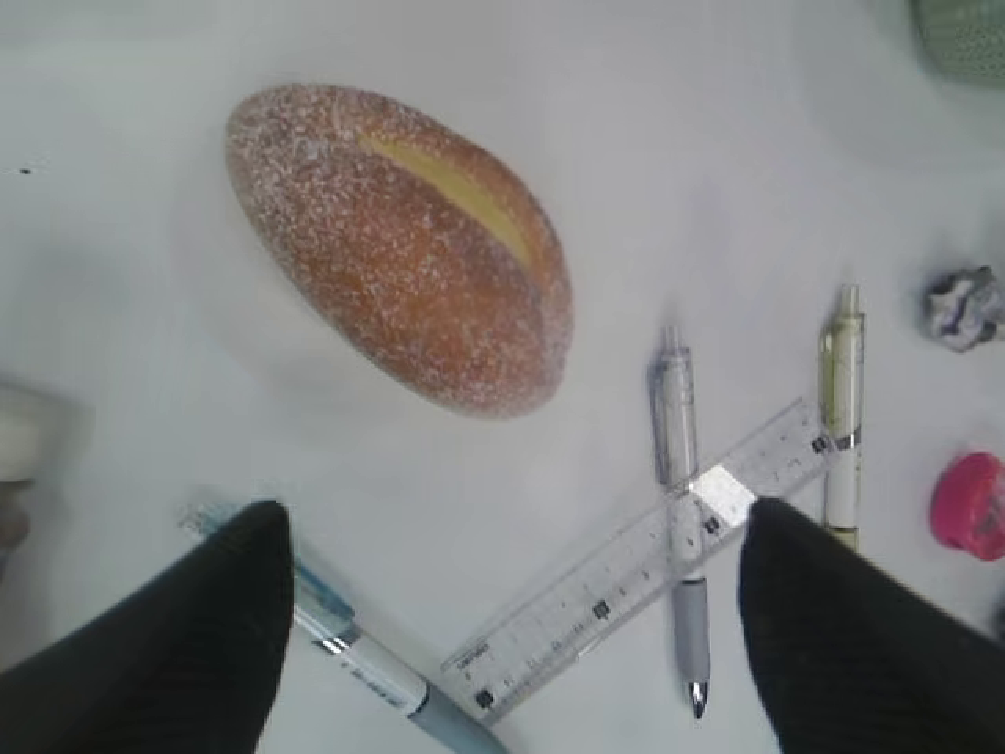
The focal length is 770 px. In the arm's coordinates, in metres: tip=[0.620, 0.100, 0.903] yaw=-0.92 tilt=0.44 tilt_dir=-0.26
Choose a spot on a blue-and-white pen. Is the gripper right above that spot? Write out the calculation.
Blue-and-white pen: pixel (371, 666)
Where the gripper would land: (368, 410)
Offset right in the image ≈ -0.002 m
Offset up in the image ≈ -0.078 m
Image right, in the arm's axes = (cos(yaw), sin(yaw)) = (cos(-0.92), sin(-0.92)) = (0.606, -0.796)
Image up, in the arm's axes = (-sin(yaw), cos(yaw)) = (0.796, 0.606)
Move = offset right × image right + offset up × image up = -0.002 × (0.606, -0.796) + (-0.078) × (0.796, 0.606) = (-0.063, -0.046) m
Target = tip + move = (0.620, 0.100) + (-0.063, -0.046) = (0.557, 0.054) m
Distance to move = √((-0.063)² + (-0.046)²) = 0.078 m
Lined up (within 0.02 m)? 0.078 ≥ 0.02, so no
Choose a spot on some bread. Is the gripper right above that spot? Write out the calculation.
Bread: pixel (399, 252)
Where the gripper would land: (368, 410)
Offset right in the image ≈ -0.004 m
Offset up in the image ≈ 0.048 m
Image right, in the arm's axes = (cos(yaw), sin(yaw)) = (cos(-0.92), sin(-0.92)) = (0.606, -0.796)
Image up, in the arm's axes = (-sin(yaw), cos(yaw)) = (0.796, 0.606)
Move = offset right × image right + offset up × image up = -0.004 × (0.606, -0.796) + 0.048 × (0.796, 0.606) = (0.036, 0.032) m
Target = tip + move = (0.620, 0.100) + (0.036, 0.032) = (0.656, 0.132) m
Distance to move = √(0.036² + 0.032²) = 0.048 m
Lined up (within 0.02 m)? 0.048 ≥ 0.02, so no
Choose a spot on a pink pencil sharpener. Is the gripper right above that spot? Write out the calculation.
Pink pencil sharpener: pixel (969, 505)
Where the gripper would land: (368, 410)
Offset right in the image ≈ 0.243 m
Offset up in the image ≈ -0.048 m
Image right, in the arm's axes = (cos(yaw), sin(yaw)) = (cos(-0.92), sin(-0.92)) = (0.606, -0.796)
Image up, in the arm's axes = (-sin(yaw), cos(yaw)) = (0.796, 0.606)
Move = offset right × image right + offset up × image up = 0.243 × (0.606, -0.796) + (-0.048) × (0.796, 0.606) = (0.109, -0.223) m
Target = tip + move = (0.620, 0.100) + (0.109, -0.223) = (0.729, -0.123) m
Distance to move = √(0.109² + (-0.223)²) = 0.248 m
Lined up (within 0.02 m)? 0.248 ≥ 0.02, so no
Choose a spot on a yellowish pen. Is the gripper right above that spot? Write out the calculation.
Yellowish pen: pixel (842, 409)
Where the gripper would land: (368, 410)
Offset right in the image ≈ 0.179 m
Offset up in the image ≈ -0.007 m
Image right, in the arm's axes = (cos(yaw), sin(yaw)) = (cos(-0.92), sin(-0.92)) = (0.606, -0.796)
Image up, in the arm's axes = (-sin(yaw), cos(yaw)) = (0.796, 0.606)
Move = offset right × image right + offset up × image up = 0.179 × (0.606, -0.796) + (-0.007) × (0.796, 0.606) = (0.103, -0.147) m
Target = tip + move = (0.620, 0.100) + (0.103, -0.147) = (0.723, -0.047) m
Distance to move = √(0.103² + (-0.147)²) = 0.179 m
Lined up (within 0.02 m)? 0.179 ≥ 0.02, so no
